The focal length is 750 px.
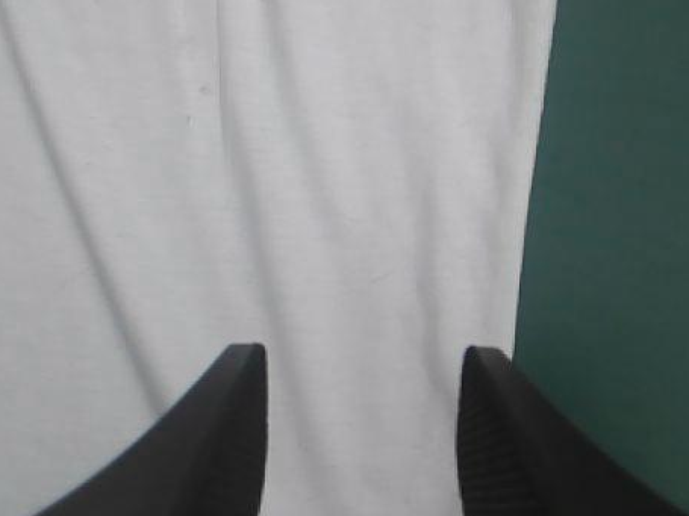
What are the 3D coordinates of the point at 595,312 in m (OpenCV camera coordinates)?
(0.091, 0.019, 0.272)

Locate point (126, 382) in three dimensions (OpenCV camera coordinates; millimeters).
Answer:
(-86, 49, 304)

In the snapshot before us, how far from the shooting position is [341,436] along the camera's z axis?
281 millimetres

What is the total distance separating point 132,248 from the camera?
31.3 cm

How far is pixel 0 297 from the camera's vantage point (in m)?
0.32

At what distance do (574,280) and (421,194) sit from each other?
6.5cm

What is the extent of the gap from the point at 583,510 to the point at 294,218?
0.23 meters

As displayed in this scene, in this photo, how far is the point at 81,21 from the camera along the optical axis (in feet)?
1.11

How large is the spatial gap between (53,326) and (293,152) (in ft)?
0.40

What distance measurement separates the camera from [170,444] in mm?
89

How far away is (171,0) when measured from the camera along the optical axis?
332 millimetres

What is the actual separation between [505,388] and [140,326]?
22.8 cm

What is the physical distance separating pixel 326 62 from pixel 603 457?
0.25 meters

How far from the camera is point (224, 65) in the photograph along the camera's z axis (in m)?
0.32

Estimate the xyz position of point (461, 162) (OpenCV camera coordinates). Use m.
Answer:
(0.045, -0.037, 0.288)

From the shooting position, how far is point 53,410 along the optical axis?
0.31 m

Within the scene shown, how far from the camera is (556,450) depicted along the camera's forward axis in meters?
0.09

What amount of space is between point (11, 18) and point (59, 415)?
0.18 metres
